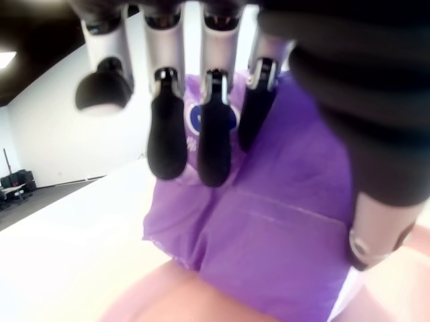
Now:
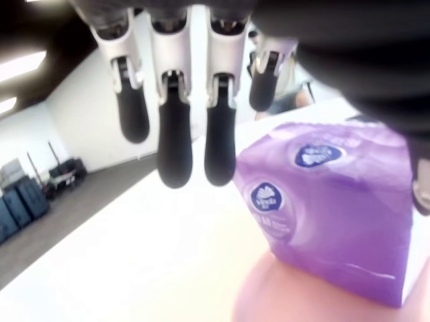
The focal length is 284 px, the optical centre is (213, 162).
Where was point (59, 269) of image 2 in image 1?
out of view
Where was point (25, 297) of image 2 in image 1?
out of view
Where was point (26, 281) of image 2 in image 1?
out of view
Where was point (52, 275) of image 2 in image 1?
out of view
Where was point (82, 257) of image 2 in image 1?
out of view
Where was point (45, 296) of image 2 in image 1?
out of view
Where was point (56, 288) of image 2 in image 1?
out of view
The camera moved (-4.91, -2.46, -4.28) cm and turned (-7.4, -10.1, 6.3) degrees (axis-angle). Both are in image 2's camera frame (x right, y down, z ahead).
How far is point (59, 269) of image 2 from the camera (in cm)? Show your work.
Match in image 1: out of view, so can't triangulate
Depth by eye ~ 41.0 cm
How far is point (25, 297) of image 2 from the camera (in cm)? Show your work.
Match in image 1: out of view, so can't triangulate
Depth by eye ~ 33.7 cm
